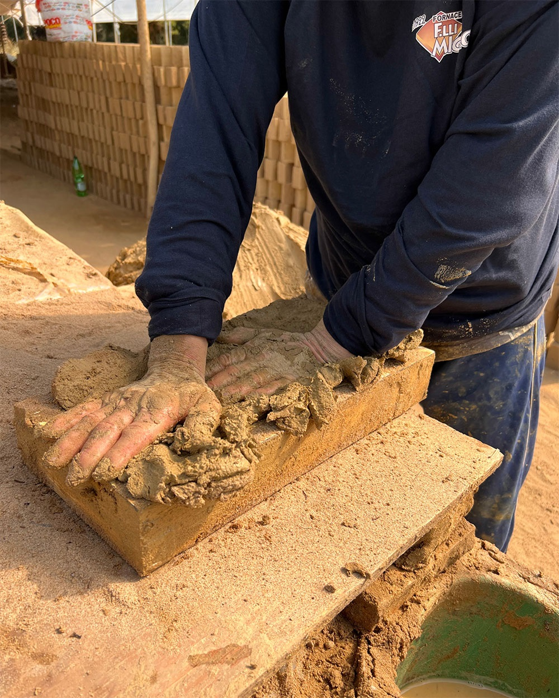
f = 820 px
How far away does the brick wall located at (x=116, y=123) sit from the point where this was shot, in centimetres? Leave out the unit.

468.3

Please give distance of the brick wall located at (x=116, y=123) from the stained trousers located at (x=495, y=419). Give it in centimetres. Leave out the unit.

369.0

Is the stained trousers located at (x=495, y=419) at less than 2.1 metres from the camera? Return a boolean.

True

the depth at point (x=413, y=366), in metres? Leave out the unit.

1.376

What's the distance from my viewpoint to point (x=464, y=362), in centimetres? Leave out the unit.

155.0

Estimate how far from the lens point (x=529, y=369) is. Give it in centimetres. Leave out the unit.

156.1

